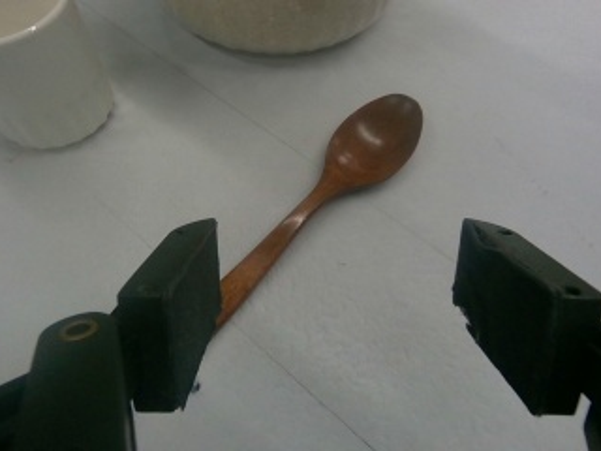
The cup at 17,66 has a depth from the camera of 6.8 in.
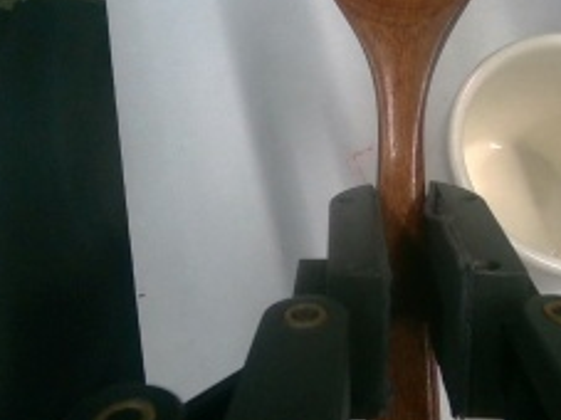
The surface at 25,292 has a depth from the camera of 10.6 in.
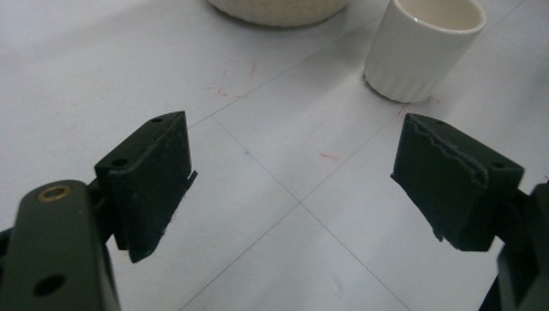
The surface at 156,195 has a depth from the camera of 3.2 in.
